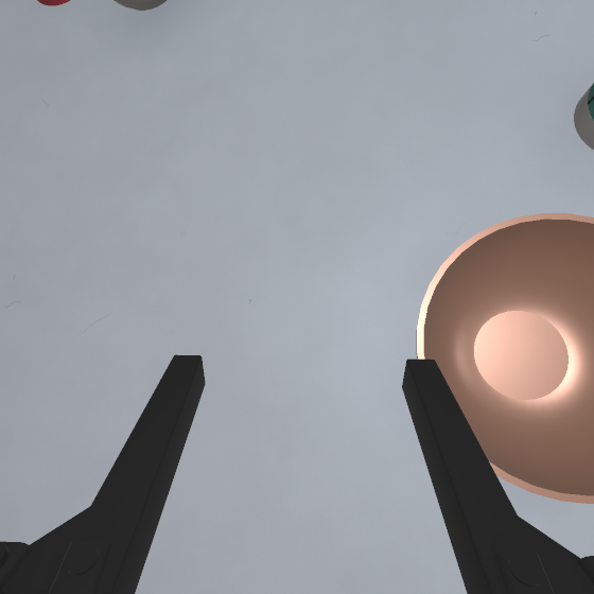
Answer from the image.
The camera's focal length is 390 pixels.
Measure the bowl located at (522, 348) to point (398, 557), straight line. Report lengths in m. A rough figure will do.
0.13 metres.

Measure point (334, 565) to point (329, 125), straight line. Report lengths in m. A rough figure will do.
0.27 metres.

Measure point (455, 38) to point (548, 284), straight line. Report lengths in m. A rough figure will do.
0.18 metres.

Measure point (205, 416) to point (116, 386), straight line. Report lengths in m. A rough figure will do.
0.06 metres.

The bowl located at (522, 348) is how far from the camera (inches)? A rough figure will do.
9 inches.

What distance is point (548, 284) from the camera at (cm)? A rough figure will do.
22 centimetres.

